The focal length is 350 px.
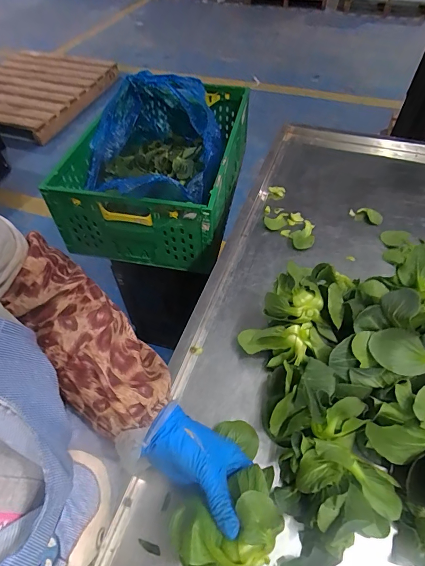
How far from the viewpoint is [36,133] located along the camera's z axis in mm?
2197

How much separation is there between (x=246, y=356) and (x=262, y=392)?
56 mm

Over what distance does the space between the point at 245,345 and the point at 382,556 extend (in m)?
0.262

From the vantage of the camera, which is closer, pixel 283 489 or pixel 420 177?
pixel 283 489

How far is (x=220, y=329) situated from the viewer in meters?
0.510

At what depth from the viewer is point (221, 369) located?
471mm

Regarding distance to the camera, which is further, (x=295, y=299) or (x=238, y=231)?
(x=238, y=231)

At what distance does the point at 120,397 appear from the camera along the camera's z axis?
0.304 meters

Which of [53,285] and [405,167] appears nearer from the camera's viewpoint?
[53,285]

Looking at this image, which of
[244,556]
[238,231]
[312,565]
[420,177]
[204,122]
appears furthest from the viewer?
[204,122]

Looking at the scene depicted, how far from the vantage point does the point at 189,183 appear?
80.8 centimetres

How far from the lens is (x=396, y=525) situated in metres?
0.357

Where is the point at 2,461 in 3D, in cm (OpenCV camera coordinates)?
(-13.5, 11.5, 22.4)

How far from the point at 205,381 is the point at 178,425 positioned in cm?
13.1

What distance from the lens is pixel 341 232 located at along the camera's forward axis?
0.629 m

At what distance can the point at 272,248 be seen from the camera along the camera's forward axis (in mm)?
614

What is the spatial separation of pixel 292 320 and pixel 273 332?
0.106 ft

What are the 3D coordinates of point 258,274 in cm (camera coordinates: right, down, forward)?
(7.7, -1.4, 57.7)

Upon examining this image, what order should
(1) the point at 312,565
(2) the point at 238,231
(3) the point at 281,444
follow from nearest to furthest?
(1) the point at 312,565 < (3) the point at 281,444 < (2) the point at 238,231

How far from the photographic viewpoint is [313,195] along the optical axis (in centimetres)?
70.2

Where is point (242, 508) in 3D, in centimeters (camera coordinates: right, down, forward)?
(2.5, 18.6, 28.8)

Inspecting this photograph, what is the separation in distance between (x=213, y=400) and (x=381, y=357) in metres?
0.206

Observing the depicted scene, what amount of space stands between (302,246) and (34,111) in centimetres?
239.2
